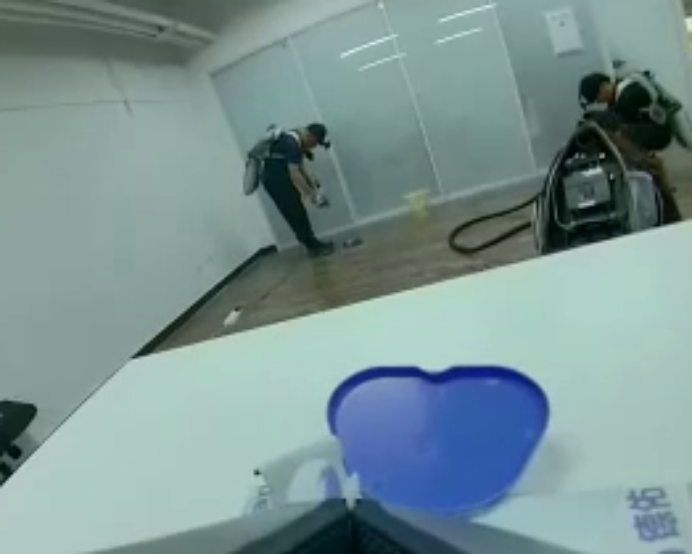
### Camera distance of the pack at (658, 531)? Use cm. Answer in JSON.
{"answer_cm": 10.2}

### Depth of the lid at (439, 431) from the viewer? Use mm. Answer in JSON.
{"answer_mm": 181}

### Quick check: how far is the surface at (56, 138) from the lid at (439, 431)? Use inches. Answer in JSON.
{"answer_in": 135.9}

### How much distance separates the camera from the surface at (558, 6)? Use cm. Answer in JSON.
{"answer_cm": 329.6}

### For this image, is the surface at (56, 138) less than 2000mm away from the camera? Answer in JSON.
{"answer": false}

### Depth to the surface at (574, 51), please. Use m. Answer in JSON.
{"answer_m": 3.413}

